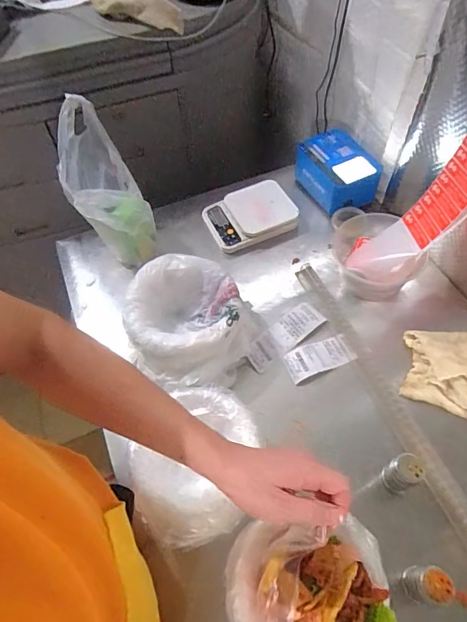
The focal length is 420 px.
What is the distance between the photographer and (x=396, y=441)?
66.5 centimetres

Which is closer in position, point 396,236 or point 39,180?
point 396,236

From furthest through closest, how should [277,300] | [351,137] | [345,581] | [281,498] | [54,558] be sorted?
[351,137] > [277,300] > [345,581] > [281,498] > [54,558]

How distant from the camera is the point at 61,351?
0.411 metres

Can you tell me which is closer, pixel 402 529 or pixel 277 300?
pixel 402 529

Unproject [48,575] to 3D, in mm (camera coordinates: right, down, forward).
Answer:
(-118, 169, 269)

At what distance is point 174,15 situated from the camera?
2.597ft

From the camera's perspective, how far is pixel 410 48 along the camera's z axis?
720mm

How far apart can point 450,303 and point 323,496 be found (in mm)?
557

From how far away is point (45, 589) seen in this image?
0.265 meters

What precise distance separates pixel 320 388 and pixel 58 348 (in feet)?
1.494

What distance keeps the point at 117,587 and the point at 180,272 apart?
1.544 ft

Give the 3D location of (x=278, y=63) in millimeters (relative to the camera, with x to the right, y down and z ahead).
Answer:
(121, -664, 1133)

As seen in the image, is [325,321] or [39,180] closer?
[325,321]

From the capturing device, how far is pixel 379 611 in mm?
451

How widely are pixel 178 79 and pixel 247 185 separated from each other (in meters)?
0.266

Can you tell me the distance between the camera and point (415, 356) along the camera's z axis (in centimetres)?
72.7

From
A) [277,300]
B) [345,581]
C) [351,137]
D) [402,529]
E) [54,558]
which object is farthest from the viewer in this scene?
[351,137]

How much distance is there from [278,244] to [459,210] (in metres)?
0.354

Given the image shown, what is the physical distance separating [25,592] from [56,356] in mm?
204

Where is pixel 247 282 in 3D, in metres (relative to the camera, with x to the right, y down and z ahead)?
(0.028, -0.056, 0.847)

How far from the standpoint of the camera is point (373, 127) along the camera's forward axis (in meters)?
0.884

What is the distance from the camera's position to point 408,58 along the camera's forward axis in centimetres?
72.7
